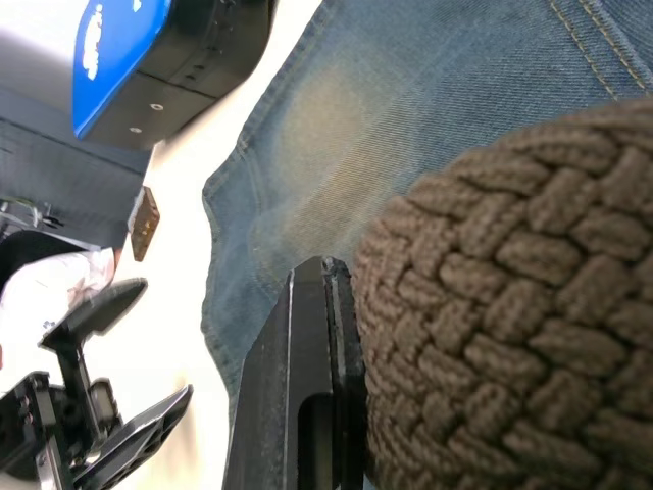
depth to the point at (x=395, y=156): 210 mm
lens-to-point at (x=181, y=413) distance: 267 mm
excess range of the point at (x=230, y=203) relative to the point at (x=265, y=297): 96 mm
the point at (x=617, y=18) depth (from camera): 128 mm
camera range to the point at (x=424, y=153): 194 mm
distance camera to the point at (x=216, y=98): 435 mm
line length the point at (x=617, y=18) to the point at (x=424, y=153): 86 mm
